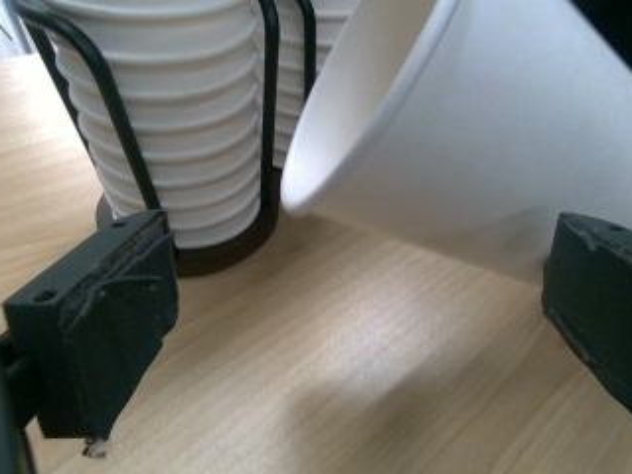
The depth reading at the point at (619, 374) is 7cm.
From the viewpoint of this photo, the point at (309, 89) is 23cm away.
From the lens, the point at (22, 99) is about 36cm away.
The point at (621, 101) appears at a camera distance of 11cm.
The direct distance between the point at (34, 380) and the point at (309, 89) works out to 20cm.
